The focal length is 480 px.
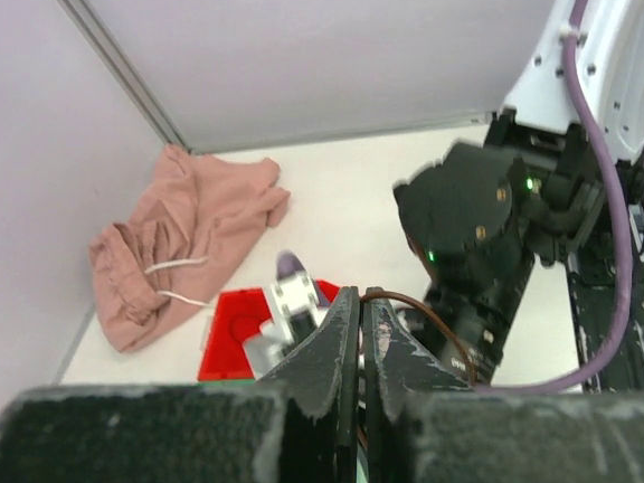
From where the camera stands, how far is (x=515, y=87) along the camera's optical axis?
30.4 cm

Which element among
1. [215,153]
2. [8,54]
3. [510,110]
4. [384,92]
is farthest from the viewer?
[215,153]

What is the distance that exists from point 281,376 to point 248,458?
2.06 inches

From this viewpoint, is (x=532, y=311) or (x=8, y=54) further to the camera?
(x=8, y=54)

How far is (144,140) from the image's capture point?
3.203 ft

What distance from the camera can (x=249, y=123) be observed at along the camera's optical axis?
38.49 inches

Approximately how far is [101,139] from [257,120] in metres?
0.280

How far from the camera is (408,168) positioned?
2.529 ft

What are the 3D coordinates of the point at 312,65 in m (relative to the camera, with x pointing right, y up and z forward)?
(-0.015, 0.308, 0.843)

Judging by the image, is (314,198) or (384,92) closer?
(314,198)

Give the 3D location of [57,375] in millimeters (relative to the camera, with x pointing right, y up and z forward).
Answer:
(-390, -198, 755)

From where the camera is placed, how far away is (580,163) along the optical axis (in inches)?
10.83

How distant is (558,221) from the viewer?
0.279 m

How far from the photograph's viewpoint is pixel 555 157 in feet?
0.946

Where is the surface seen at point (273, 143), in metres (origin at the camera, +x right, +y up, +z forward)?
(-0.094, 0.194, 0.966)

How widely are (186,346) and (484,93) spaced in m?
0.639

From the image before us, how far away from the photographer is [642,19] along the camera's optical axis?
1.194 feet

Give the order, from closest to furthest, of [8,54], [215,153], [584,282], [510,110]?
[510,110] < [584,282] < [8,54] < [215,153]

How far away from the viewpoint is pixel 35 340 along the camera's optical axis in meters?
0.733

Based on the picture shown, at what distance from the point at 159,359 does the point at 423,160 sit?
1.625 feet

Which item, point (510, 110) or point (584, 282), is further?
point (584, 282)

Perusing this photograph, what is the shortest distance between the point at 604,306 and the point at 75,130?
82.7 centimetres

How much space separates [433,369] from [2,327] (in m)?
0.761
